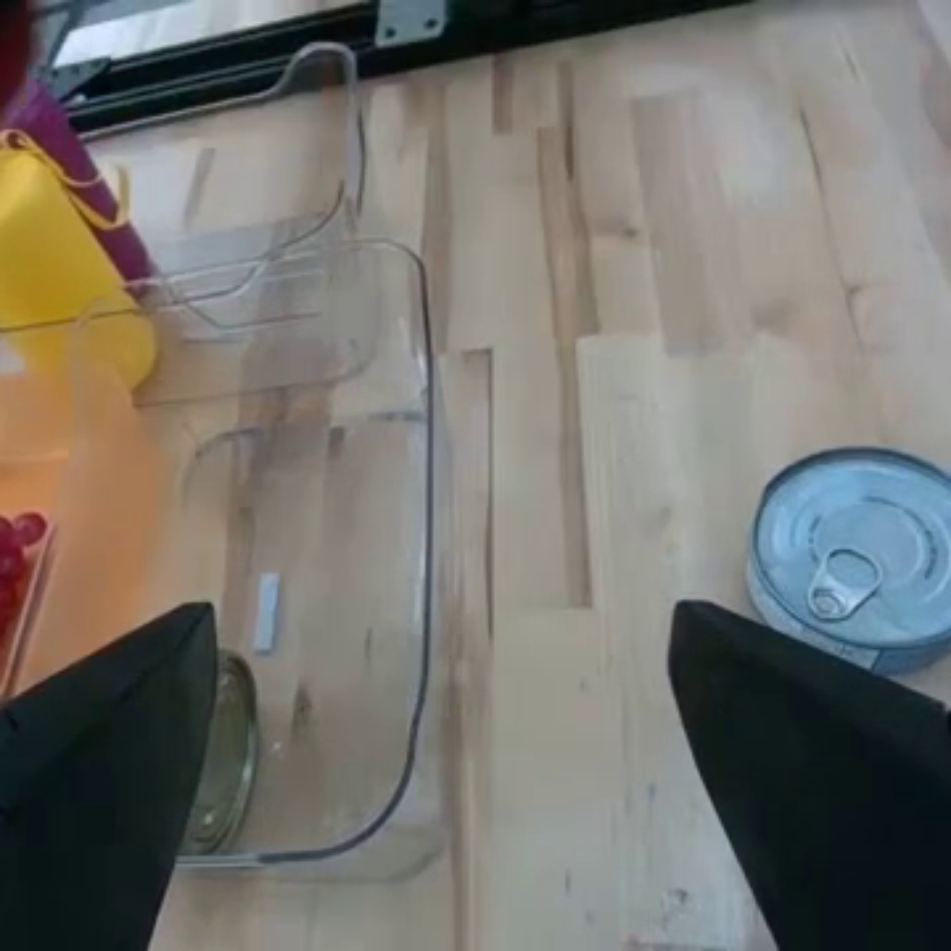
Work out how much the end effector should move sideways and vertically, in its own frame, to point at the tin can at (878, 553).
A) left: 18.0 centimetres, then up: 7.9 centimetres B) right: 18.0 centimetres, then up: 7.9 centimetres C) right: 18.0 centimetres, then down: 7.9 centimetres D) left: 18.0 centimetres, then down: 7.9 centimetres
C
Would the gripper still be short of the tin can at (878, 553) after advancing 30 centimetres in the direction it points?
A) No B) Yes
A
